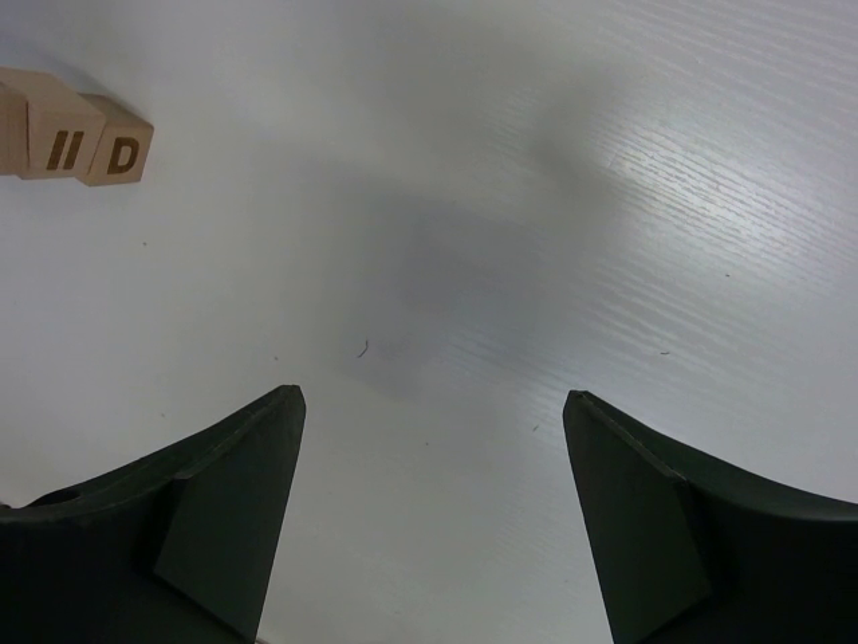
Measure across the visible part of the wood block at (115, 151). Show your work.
Real size ~ 3.6 cm
Edge pixels: (114, 182), (118, 105)
Size in the image = sqrt((118 - 114)**2 + (182 - 105)**2) = 77 px
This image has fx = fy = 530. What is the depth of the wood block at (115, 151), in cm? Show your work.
Distance = focal length * real size / size in the image = 530 * 3.6 / 77 = 24.8 cm
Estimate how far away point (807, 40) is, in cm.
17.9
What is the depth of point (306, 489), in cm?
29.5
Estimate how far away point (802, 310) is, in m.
0.206
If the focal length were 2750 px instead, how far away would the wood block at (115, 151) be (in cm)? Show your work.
Distance = focal length * real size / size in the image = 2750 * 3.6 / 77 = 128.6 cm
